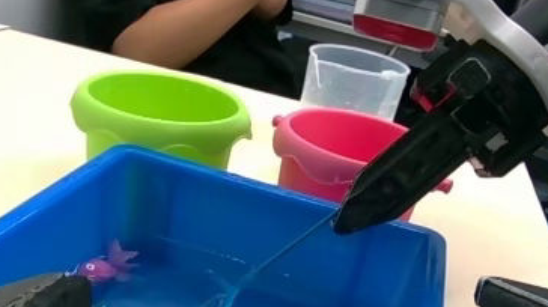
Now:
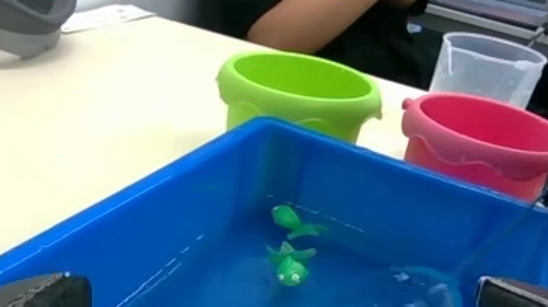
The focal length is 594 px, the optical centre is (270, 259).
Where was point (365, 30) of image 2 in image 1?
[235, 41]
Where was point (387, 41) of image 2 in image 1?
[258, 50]
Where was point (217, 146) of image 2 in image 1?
[72, 182]
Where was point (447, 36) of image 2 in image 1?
[313, 48]
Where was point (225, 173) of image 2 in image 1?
[84, 212]
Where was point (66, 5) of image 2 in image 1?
out of view
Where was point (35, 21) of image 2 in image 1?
out of view
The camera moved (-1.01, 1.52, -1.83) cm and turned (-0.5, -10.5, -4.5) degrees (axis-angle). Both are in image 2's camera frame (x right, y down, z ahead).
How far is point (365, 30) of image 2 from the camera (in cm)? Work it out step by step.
Same point in image 1: (235, 41)
Lens distortion: small
Corrected for the turn = (235, 41) rotated by (0.5, 10.5, 4.5) degrees = (362, 35)
Disparity in y = 35 - 30 = 5 px, too small to triangulate
Estimated depth ~ 97.3 cm
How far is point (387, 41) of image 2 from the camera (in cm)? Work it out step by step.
Same point in image 1: (258, 50)
Lens distortion: small
Corrected for the turn = (258, 50) rotated by (0.5, 10.5, 4.5) degrees = (385, 45)
Disparity in y = 45 - 41 = 4 px, too small to triangulate
Estimated depth ~ 98.7 cm
